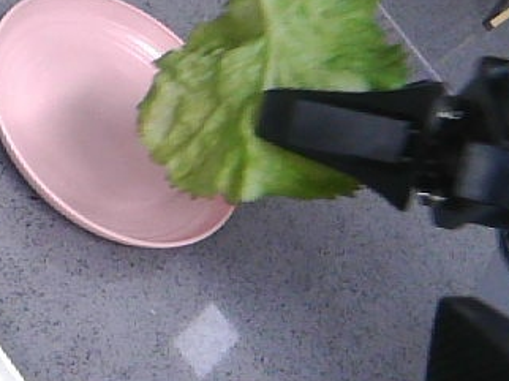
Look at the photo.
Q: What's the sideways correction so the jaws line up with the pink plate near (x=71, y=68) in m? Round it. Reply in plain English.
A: Centering the tool tip on the pink plate near (x=71, y=68) calls for a sideways translation of 0.05 m to the left.
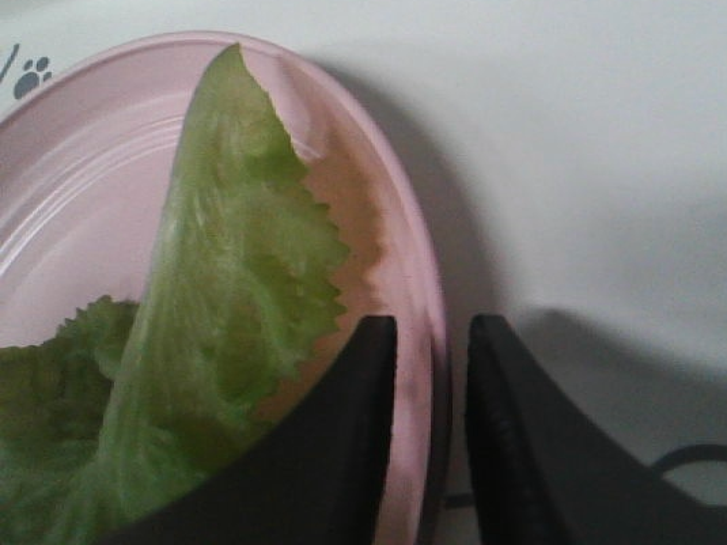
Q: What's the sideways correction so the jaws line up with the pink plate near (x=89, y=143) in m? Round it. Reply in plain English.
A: Centering the tool tip on the pink plate near (x=89, y=143) calls for a sideways translation of 0.11 m to the left.
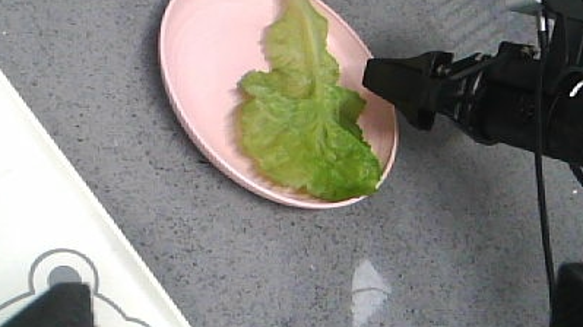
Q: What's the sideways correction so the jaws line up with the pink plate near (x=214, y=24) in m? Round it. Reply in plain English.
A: Centering the tool tip on the pink plate near (x=214, y=24) calls for a sideways translation of 0.07 m to the left.
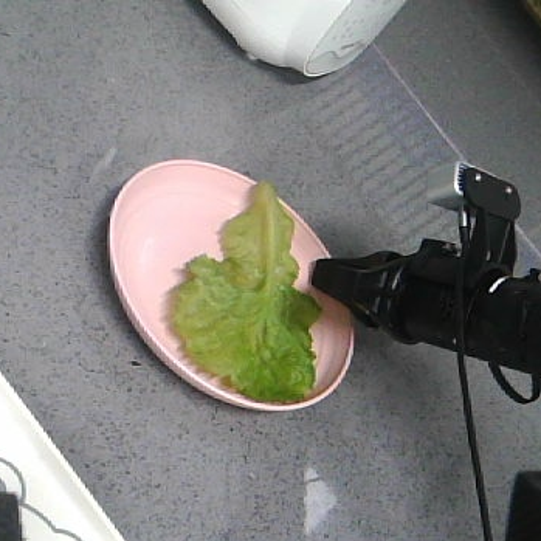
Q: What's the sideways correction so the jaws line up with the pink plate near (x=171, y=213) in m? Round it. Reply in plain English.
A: Centering the tool tip on the pink plate near (x=171, y=213) calls for a sideways translation of 0.06 m to the left.
